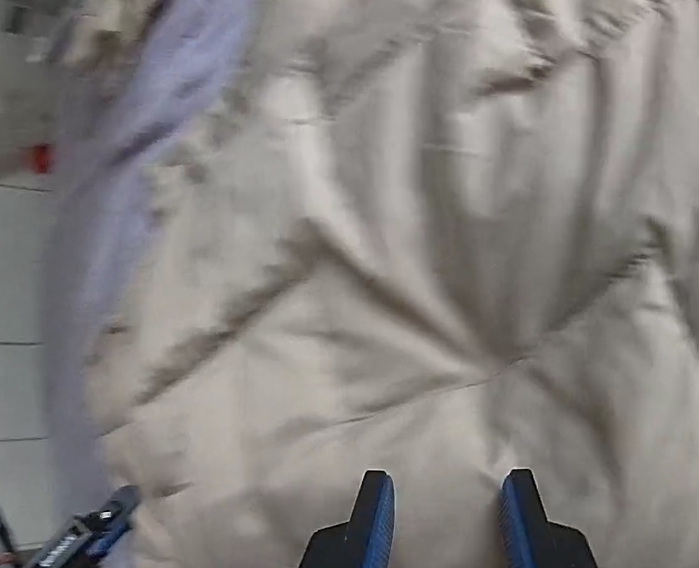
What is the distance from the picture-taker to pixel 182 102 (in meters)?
0.589

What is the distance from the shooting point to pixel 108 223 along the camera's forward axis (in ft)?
2.475

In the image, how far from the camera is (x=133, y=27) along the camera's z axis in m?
0.766

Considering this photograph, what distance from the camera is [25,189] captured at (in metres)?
1.868

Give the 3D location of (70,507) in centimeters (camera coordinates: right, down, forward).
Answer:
(-59.1, 41.8, 85.8)

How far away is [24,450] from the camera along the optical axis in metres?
1.558

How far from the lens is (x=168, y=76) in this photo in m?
0.654

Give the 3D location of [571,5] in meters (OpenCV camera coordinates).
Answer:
(0.083, -0.117, 0.171)

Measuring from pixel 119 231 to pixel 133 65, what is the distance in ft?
1.141

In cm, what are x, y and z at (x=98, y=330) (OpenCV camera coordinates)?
(-39.8, 6.0, 73.2)

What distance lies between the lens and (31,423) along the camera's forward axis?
1.619m

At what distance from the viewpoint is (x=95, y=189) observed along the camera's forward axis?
86.3 cm

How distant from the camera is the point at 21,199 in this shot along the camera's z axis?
183.9 centimetres
